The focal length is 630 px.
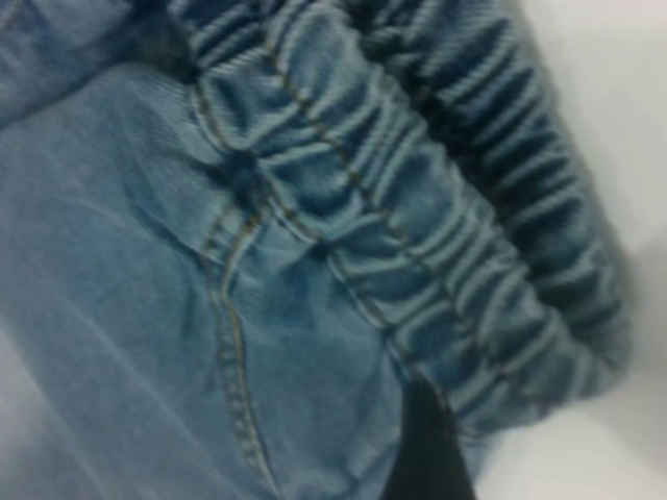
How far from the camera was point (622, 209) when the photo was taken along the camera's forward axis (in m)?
0.116

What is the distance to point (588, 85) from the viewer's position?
112 mm

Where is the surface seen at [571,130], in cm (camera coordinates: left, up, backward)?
(-4.4, 2.3, -11.7)

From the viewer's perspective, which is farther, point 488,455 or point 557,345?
point 488,455

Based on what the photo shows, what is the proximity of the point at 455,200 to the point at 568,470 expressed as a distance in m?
0.070

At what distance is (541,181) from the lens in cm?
12.2

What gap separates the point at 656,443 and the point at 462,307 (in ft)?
0.156

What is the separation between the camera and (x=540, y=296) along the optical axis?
0.125m

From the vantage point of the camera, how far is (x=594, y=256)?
120mm

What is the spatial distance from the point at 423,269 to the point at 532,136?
34 millimetres

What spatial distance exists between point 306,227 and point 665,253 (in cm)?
7.3

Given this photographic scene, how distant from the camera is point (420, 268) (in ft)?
0.436

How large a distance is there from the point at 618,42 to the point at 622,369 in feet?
0.203

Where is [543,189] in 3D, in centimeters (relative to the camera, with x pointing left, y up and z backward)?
(-4.1, 1.3, -12.2)

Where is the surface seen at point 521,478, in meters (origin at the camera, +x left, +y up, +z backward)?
(-0.046, -0.054, -0.153)

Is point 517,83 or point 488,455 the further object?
point 488,455

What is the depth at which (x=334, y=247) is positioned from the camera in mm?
146

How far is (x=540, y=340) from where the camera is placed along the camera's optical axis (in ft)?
0.399

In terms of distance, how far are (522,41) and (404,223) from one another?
0.132 feet

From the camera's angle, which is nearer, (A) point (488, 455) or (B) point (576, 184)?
(B) point (576, 184)

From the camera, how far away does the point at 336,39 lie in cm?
12.5
